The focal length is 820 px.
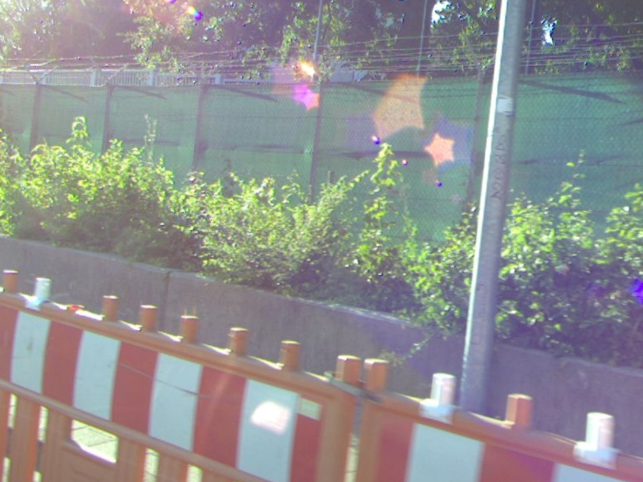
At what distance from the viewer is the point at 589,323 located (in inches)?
192

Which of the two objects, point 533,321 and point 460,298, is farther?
point 460,298

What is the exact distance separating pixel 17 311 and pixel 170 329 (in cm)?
216

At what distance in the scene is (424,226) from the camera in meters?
8.64

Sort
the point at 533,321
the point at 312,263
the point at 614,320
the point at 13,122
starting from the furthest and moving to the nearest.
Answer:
the point at 13,122, the point at 312,263, the point at 533,321, the point at 614,320

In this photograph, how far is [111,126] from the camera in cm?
1334

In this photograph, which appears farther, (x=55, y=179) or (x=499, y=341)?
(x=55, y=179)

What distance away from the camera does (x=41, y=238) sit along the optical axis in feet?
29.9

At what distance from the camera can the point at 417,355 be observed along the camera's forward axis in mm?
5463

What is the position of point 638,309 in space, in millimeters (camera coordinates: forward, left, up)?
(4774, -1926, -408)

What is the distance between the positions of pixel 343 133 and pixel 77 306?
10.8ft

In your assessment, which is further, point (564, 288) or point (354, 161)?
point (354, 161)

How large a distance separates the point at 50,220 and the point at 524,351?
5.68m

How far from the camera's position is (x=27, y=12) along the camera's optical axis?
234 ft

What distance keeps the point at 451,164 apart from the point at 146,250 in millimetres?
3012

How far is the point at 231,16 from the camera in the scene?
22.1m

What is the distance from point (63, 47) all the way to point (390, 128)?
144 feet

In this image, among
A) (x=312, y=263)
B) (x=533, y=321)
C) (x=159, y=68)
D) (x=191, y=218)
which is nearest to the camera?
(x=533, y=321)

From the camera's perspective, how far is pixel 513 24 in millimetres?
4886

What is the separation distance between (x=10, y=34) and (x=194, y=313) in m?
69.5

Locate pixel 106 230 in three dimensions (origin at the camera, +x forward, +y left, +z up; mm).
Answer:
(8579, 1997, 99)

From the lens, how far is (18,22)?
63.8 m

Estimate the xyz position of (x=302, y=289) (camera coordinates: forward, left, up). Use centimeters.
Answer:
(666, 12, -37)
